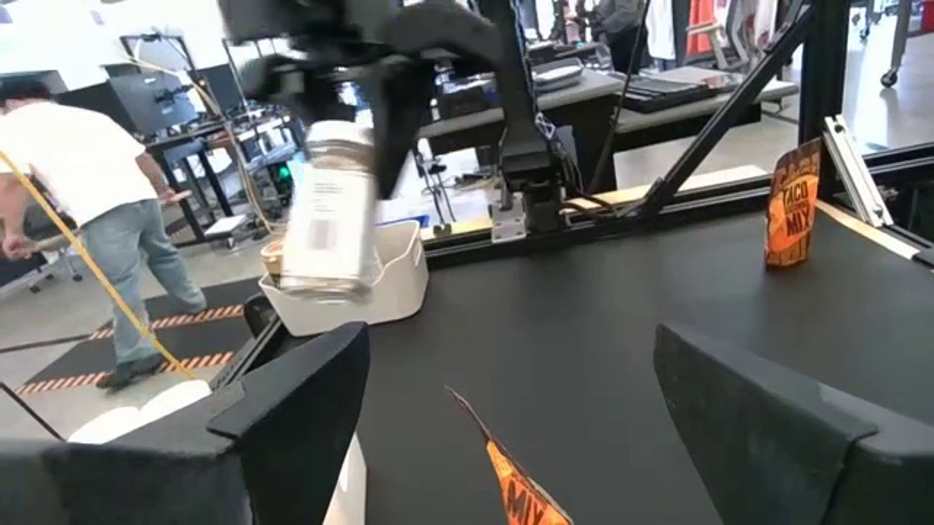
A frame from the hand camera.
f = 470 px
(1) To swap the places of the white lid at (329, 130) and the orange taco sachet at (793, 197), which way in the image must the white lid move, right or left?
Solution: right
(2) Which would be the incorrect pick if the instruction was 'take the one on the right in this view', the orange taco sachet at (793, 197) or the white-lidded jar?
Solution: the white-lidded jar
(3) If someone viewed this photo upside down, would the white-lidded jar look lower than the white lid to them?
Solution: no
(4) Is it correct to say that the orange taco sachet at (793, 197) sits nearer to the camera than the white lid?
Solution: no
